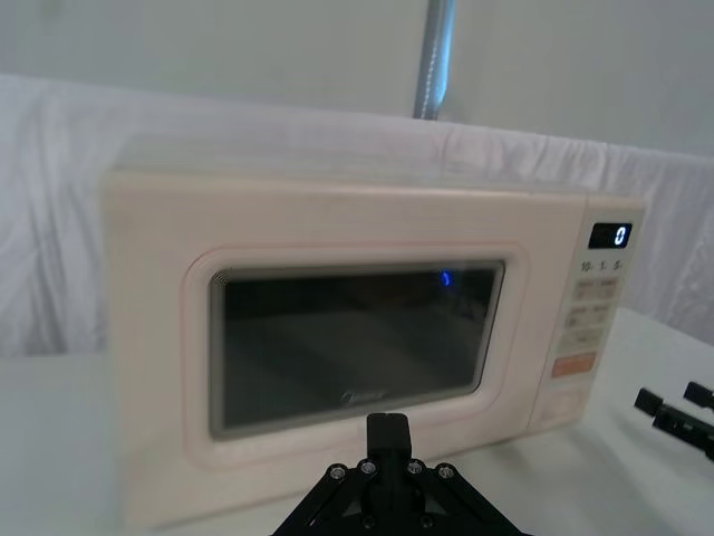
[INFO] the spot at pixel x=355, y=363 range from camera (centimeters): 32.8
[INFO] lens-to-spot at pixel x=618, y=85 distance (centimeters): 106.8
[INFO] the spot at pixel x=311, y=383 distance from lens (centimeters): 31.7
[INFO] distance camera to the spot at pixel x=279, y=379 (centimeters): 30.2
[INFO] front-most of the spot at pixel x=567, y=413, the spot at pixel x=696, y=304: spot at pixel x=567, y=413
[INFO] the spot at pixel x=279, y=379 / the spot at pixel x=618, y=85 distance (centimeters): 115.3
